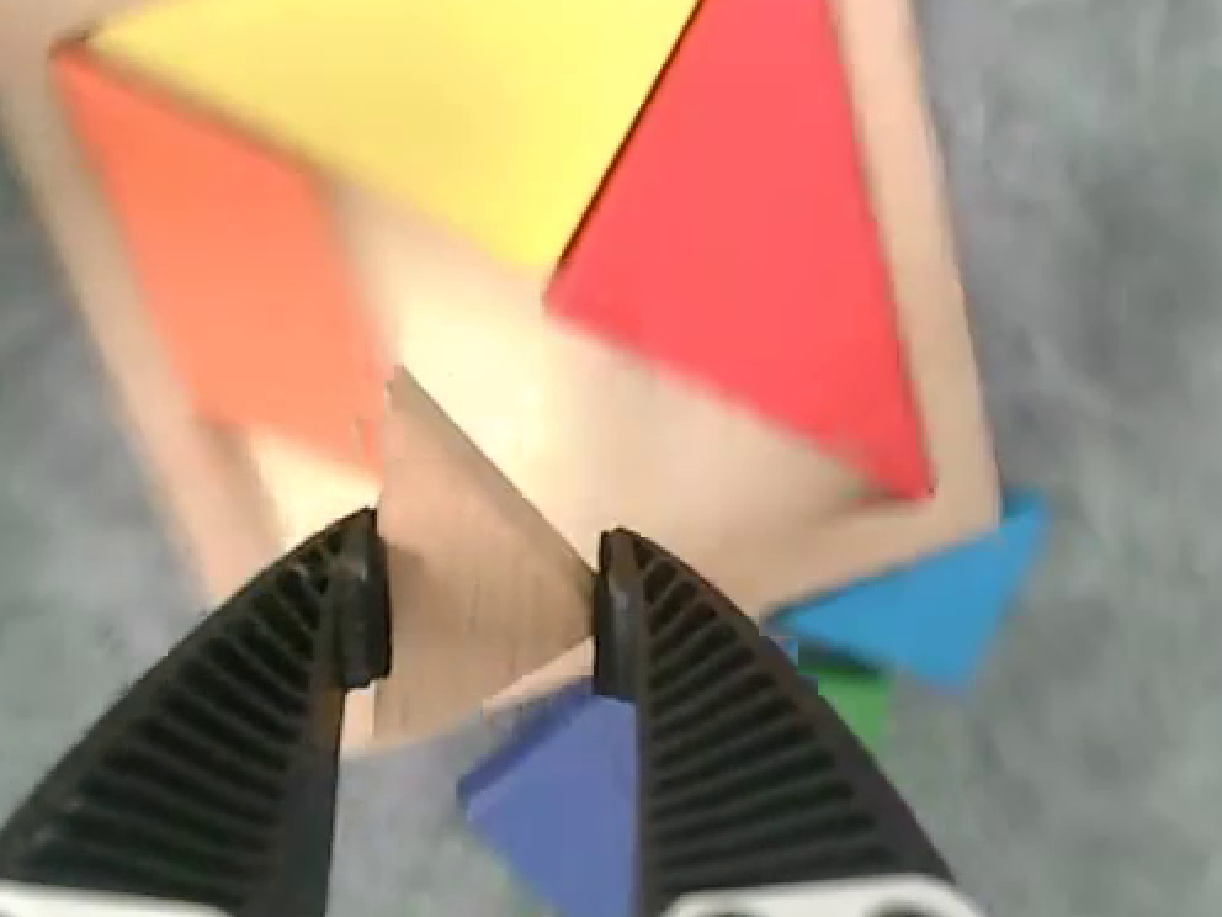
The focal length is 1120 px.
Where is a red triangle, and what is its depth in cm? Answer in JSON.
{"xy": [728, 257], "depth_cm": 16.2}
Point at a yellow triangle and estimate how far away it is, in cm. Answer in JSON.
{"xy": [464, 57], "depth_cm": 15.1}
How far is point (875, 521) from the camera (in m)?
0.176
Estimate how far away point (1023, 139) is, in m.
0.169
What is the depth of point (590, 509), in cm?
17.8
